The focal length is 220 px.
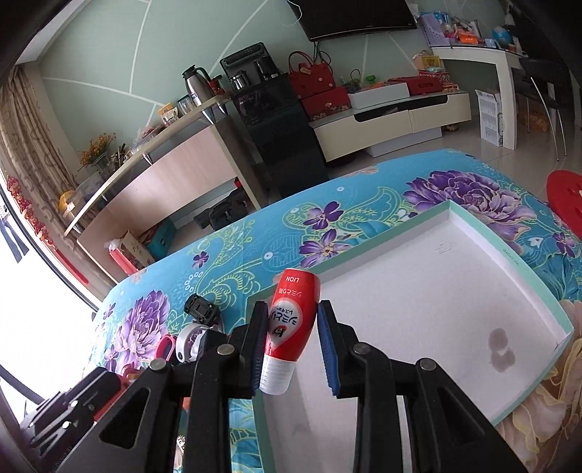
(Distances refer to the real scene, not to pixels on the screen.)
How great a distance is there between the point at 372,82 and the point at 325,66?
1.372 feet

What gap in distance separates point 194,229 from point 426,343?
170.8cm

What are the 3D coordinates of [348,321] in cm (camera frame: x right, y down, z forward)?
(6.1, 7.3, 21.6)

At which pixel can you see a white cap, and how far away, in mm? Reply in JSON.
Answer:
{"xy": [277, 376], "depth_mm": 108}

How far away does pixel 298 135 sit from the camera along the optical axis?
1112mm

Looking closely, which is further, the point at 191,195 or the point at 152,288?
the point at 191,195

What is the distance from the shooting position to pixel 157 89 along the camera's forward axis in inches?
41.69

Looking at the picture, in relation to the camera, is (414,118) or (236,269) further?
(414,118)

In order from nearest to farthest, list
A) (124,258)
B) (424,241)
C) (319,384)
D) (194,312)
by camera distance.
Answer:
(319,384), (424,241), (194,312), (124,258)

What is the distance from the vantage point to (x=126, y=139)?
120.4 cm

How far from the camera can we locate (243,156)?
3.783ft

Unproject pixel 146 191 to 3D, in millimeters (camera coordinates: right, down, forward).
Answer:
(-1041, -429, 1334)

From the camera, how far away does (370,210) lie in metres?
0.320

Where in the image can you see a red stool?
(566, 197)

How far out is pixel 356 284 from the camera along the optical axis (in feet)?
0.800

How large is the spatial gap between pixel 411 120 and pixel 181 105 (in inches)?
55.41

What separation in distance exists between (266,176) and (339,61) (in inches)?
40.43

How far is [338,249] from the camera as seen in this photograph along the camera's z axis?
0.978 feet

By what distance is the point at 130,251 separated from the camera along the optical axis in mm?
1236
